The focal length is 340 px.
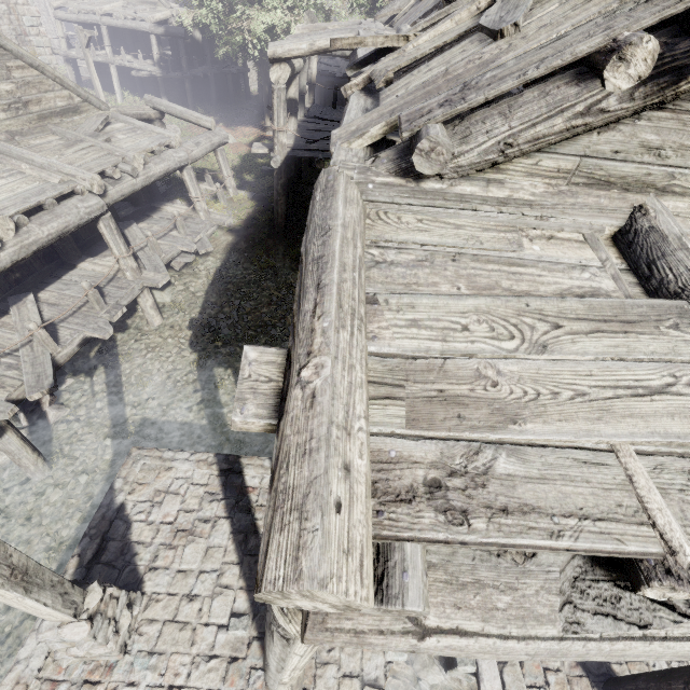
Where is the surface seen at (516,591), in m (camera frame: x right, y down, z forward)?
(0.71, 1.02, 1.43)

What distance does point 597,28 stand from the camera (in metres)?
1.93

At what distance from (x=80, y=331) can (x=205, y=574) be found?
6.15 metres

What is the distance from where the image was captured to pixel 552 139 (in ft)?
7.00

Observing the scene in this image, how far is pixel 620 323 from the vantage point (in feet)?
6.22

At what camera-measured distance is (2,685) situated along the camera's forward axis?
4402 millimetres

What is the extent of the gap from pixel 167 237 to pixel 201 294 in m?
2.16

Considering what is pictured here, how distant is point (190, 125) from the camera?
23.4 meters

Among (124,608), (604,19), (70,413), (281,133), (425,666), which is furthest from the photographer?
(281,133)

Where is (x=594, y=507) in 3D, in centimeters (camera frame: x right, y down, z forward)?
(103, 67, 142)

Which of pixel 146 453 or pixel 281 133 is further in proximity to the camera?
pixel 281 133

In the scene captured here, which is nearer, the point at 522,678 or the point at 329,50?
the point at 522,678

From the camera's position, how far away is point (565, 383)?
1686 millimetres

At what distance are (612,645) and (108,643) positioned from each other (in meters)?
5.77

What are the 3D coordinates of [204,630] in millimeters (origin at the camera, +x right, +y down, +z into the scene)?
(-2058, 4172, 5047)

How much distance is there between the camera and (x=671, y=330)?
6.15 ft

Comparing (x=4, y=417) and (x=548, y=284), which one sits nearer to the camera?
(x=548, y=284)

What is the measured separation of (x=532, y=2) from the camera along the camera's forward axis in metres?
2.50

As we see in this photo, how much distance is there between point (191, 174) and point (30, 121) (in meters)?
4.01

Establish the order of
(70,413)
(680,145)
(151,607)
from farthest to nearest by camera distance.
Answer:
(70,413) > (151,607) > (680,145)

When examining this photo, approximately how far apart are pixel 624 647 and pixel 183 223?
13.2m

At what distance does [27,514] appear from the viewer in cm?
727

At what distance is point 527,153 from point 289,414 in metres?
2.24
